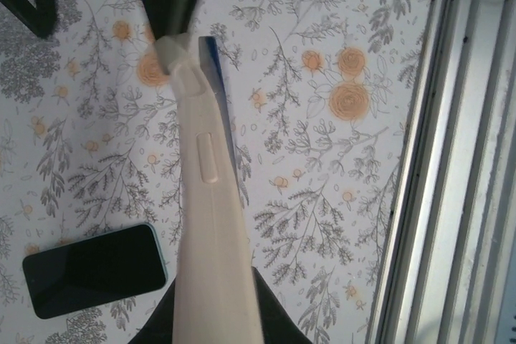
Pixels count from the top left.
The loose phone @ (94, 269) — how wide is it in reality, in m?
0.069

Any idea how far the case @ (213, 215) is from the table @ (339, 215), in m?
0.282

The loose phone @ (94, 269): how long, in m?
0.146

